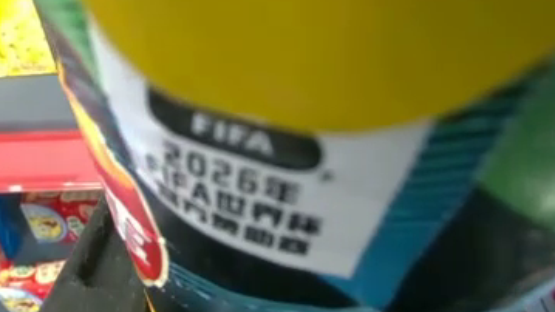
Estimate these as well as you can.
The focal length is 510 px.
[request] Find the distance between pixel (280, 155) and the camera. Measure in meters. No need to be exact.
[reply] 0.04 m
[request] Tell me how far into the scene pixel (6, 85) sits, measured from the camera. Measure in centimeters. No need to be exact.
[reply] 33 cm
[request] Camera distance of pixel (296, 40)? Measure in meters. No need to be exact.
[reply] 0.03 m
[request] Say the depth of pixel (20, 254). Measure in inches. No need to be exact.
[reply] 26 in
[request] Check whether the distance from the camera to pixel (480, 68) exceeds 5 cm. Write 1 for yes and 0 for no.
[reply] 0
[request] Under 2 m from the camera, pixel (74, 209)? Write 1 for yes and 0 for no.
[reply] 1
